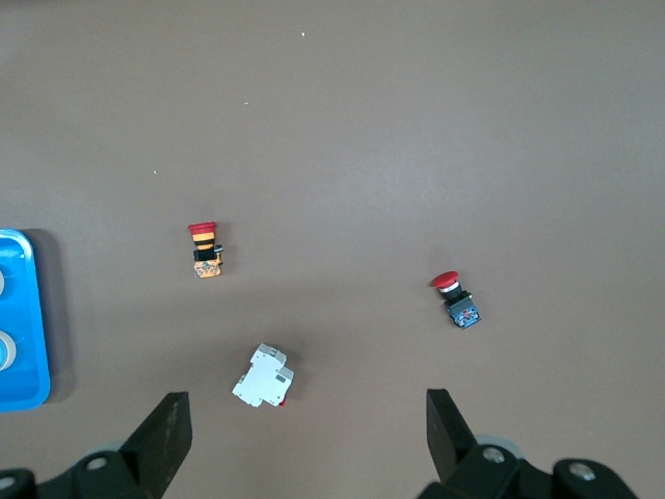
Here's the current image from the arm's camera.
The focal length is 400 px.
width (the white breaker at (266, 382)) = 6.1 cm.
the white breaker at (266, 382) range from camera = 56.9 cm.
